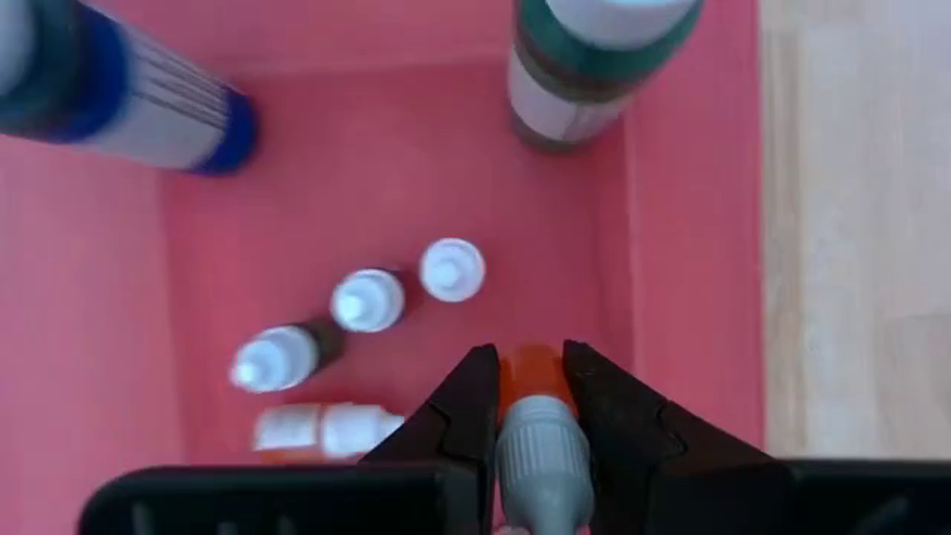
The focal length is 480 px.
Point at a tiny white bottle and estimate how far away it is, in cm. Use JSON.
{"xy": [453, 262], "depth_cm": 14.4}
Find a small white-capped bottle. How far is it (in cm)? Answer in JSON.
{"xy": [305, 433], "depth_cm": 16.5}
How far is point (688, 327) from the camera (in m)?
0.17
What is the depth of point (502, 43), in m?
0.17
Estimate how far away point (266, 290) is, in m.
0.18
